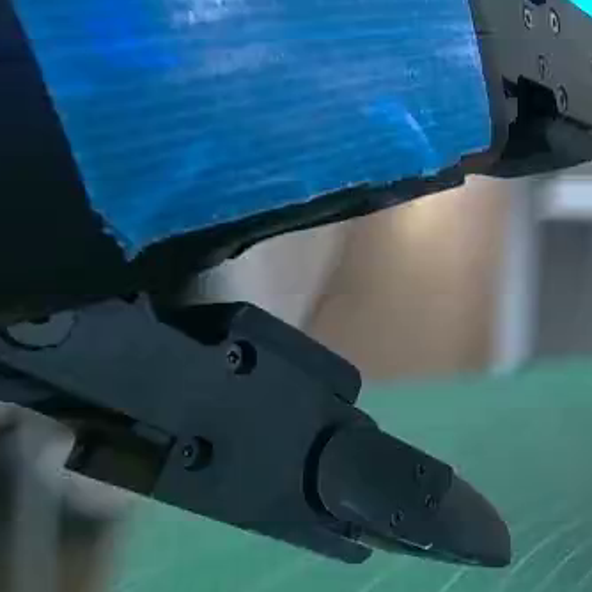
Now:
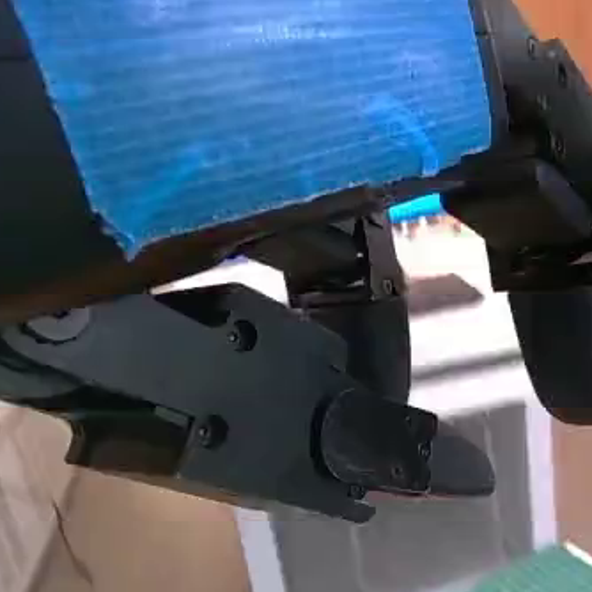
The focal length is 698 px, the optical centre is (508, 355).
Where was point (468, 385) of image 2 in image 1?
out of view
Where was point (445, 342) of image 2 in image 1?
out of view
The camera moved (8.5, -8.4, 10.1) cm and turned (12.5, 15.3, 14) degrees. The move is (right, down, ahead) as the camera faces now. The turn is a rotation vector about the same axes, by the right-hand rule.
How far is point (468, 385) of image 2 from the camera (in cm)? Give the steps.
In image 1: out of view, so can't triangulate
Estimated depth: about 96.8 cm
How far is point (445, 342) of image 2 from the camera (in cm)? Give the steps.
In image 1: out of view, so can't triangulate
Estimated depth: about 90.2 cm
